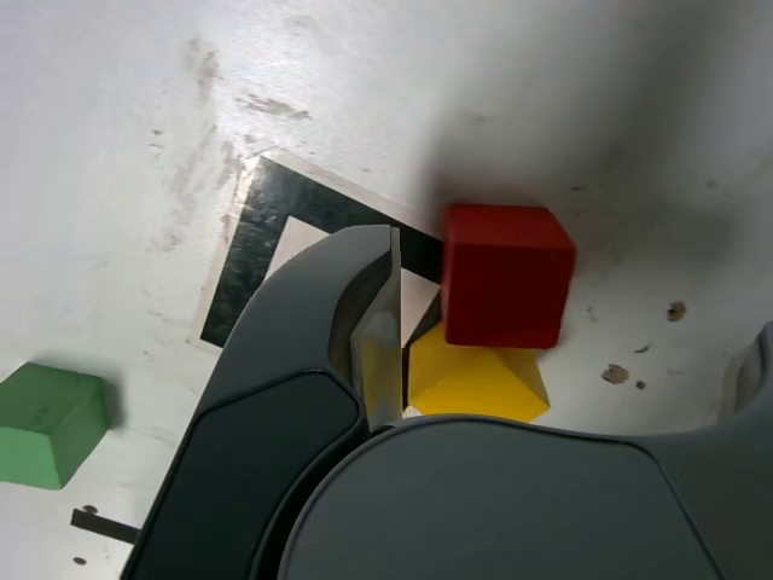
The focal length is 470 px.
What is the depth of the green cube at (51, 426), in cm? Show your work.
Real size ~ 5.7 cm
Endpoints: (41, 487), (61, 369)
Apparent size = sqrt((61 - 41)**2 + (487 - 369)**2) = 120 px
Distance from the camera = focal length * real size / apparent size = 470 * 5.7 / 120 = 22.3 cm
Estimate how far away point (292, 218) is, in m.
0.198
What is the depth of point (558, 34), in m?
0.159
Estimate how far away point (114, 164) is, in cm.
19.1
